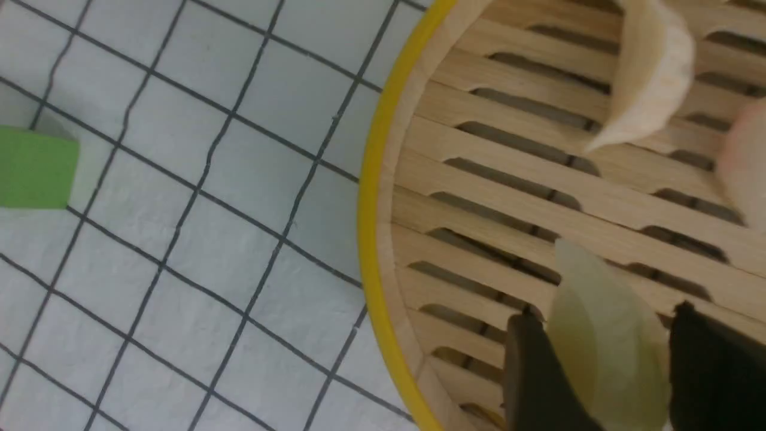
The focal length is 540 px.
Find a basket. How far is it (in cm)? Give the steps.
Location: (482, 186)
Edges: (358, 215), (738, 215)
Span in the image = 738 - 358 = 380 px
Real span ~ 12.8 cm
Distance from the camera = focal length * real span / span in the image = 540 * 12.8 / 380 = 18.2 cm
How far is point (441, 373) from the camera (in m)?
0.199
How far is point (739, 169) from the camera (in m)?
0.171
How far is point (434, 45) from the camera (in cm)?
17.7
